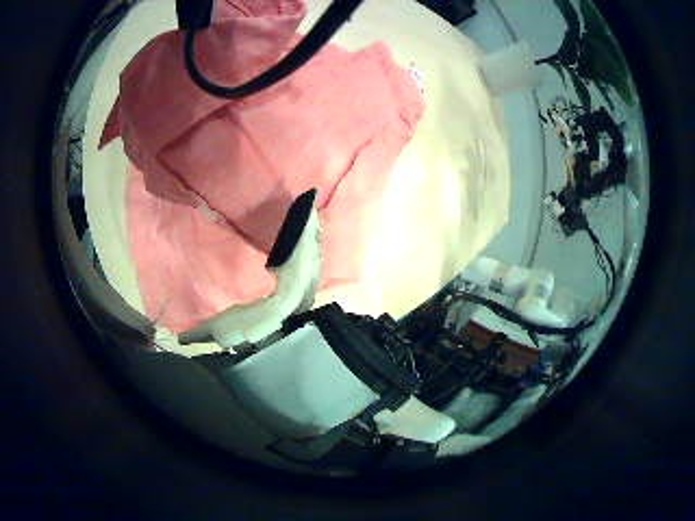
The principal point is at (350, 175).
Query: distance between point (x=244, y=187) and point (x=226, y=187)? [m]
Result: ~0.019 m
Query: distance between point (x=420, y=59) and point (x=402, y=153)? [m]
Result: ~0.210 m
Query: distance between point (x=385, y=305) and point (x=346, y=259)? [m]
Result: ~0.143 m
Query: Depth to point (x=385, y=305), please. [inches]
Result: ~9.7 in
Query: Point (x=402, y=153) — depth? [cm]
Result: ~24.9 cm
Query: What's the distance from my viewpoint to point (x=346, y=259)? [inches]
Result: ~8.3 in
